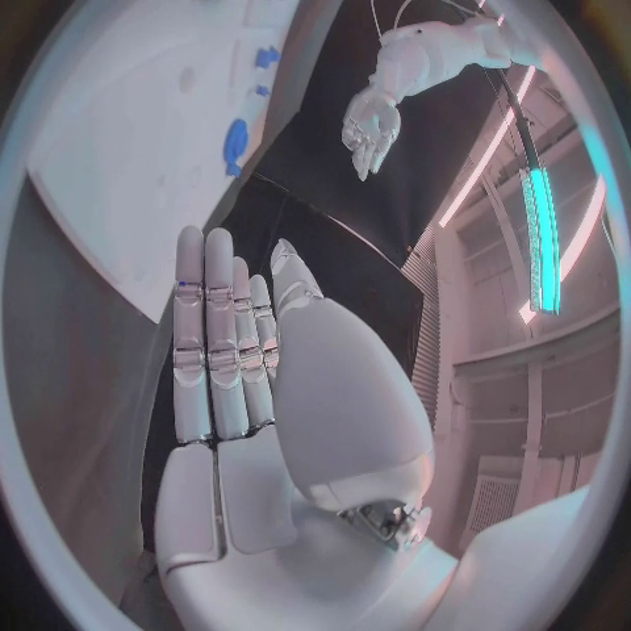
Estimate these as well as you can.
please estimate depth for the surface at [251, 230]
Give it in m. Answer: I'd estimate 0.774 m.
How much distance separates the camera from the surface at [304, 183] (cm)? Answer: Maybe 85.5 cm.
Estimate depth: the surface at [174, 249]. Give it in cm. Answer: Close to 18.5 cm.
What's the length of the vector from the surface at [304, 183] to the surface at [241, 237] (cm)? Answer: Around 41.3 cm, point to point.
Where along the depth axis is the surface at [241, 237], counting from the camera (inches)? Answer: Its depth is about 29.6 in.
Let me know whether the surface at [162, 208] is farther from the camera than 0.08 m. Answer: Yes
